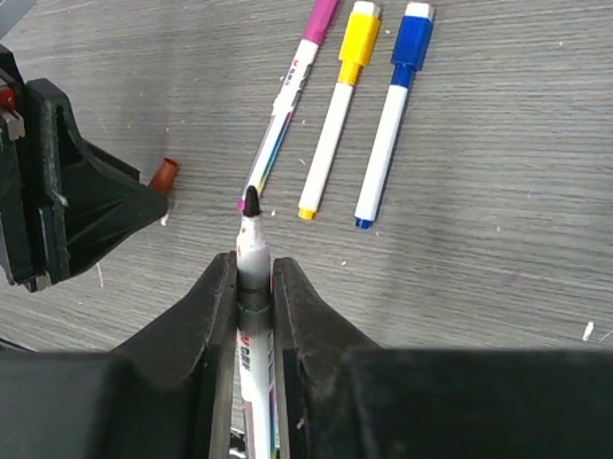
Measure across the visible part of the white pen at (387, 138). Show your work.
Real size ≈ 11.0 cm
Edges: (365, 228), (421, 3)
Apparent size = √((421 − 365)² + (228 − 3)²) = 232 px
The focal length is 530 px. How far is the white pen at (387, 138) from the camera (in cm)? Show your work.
Depth = focal length × real size / apparent size = 530 × 11.0 / 232 = 25.1 cm
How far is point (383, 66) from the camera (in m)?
0.265
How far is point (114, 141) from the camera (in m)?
0.360
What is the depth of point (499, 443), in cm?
3.1
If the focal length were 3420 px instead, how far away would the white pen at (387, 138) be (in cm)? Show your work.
Depth = focal length × real size / apparent size = 3420 × 11.0 / 232 = 162.2 cm
